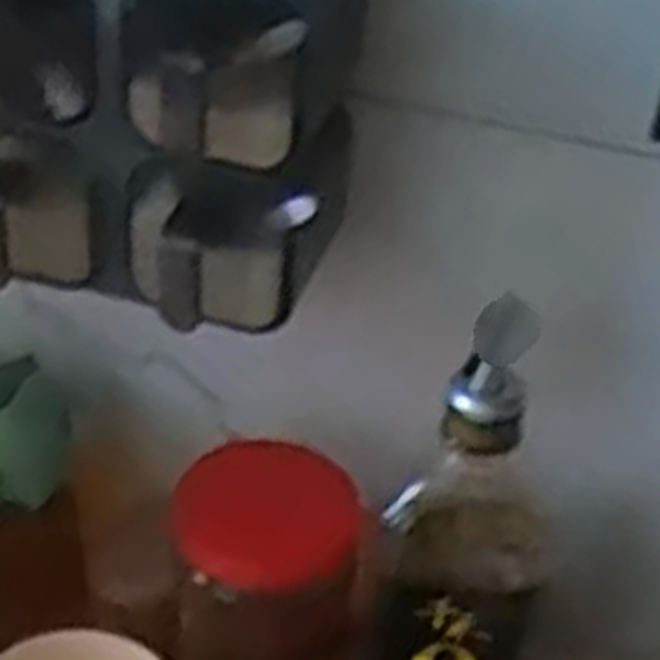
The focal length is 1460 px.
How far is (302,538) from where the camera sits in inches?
30.03

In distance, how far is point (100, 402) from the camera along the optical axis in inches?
32.81

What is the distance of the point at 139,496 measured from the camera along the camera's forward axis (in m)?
0.842

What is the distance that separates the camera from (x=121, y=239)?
65.6 centimetres

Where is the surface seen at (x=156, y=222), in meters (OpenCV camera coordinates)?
(-0.075, -0.046, 0.630)

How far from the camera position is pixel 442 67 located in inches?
60.44

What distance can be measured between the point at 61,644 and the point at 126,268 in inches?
8.85

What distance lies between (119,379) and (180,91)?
0.284m

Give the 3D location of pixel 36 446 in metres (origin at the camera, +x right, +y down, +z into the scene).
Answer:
(-0.156, 0.062, 0.763)

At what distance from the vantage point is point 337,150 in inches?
26.32

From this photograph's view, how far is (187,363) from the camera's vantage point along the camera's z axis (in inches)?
31.91

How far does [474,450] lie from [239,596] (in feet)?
0.524

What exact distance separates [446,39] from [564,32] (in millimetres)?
119

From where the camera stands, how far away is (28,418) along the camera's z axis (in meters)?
0.750

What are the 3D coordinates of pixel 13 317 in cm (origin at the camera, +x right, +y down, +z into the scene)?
(-18.8, -0.8, 86.1)

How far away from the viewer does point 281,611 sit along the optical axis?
73.4 centimetres

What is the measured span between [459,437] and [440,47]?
2.995ft

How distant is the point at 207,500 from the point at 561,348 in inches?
7.63
